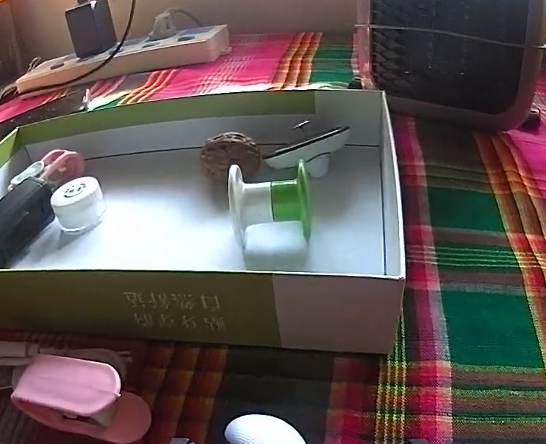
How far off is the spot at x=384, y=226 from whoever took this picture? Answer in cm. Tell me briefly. The spot at x=384, y=226 has a depth from the camera of 19.2 centimeters.
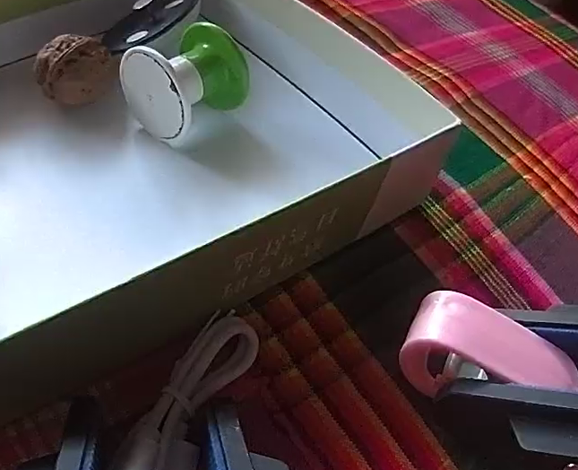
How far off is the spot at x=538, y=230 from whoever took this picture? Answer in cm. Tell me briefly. The spot at x=538, y=230 has a depth from the camera of 19.6 centimeters.
